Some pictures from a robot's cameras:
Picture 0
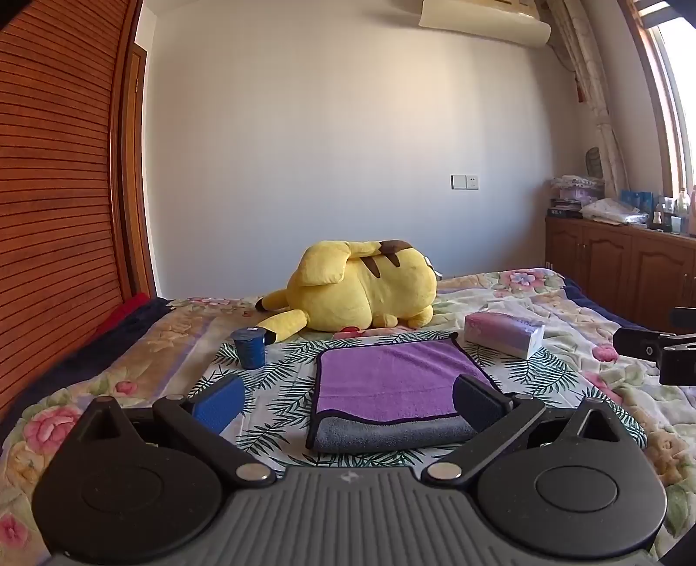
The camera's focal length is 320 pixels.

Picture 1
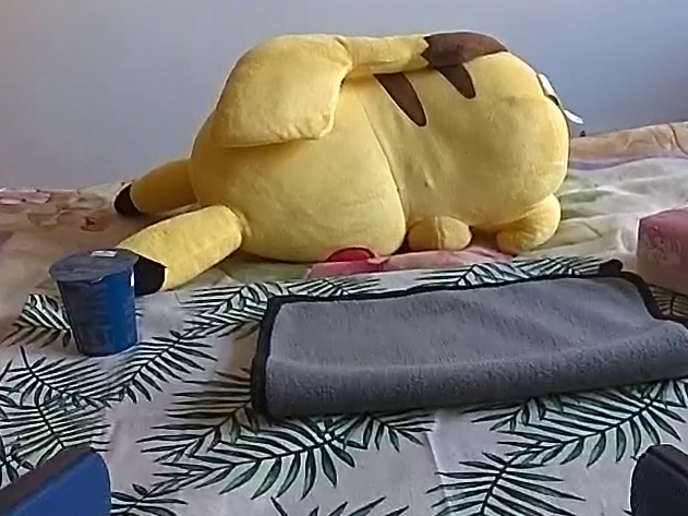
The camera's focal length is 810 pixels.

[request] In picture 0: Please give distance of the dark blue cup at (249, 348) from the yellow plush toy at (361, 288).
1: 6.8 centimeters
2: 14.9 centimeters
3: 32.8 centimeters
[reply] 3
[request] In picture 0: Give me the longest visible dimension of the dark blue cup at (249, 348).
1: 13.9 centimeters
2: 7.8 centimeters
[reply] 2
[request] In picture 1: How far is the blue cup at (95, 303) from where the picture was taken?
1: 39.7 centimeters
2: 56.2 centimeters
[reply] 2
